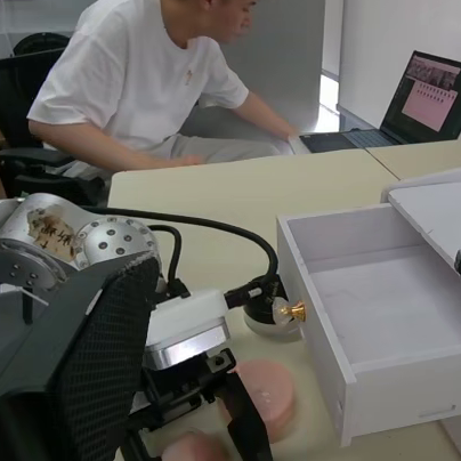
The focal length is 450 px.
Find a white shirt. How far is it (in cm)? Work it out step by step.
Pixel: (122, 78)
Edge pixels: (77, 31), (173, 135)
Size in pixels = sqrt((173 - 77)^2 + (135 - 31)^2) = 142 px
True size: about 30.3 cm
Distance = focal length * true size / size in pixels = 450 * 30.3 / 142 = 96.0 cm
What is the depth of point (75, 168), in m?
1.041
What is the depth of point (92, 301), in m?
0.070
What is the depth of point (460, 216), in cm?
29.1
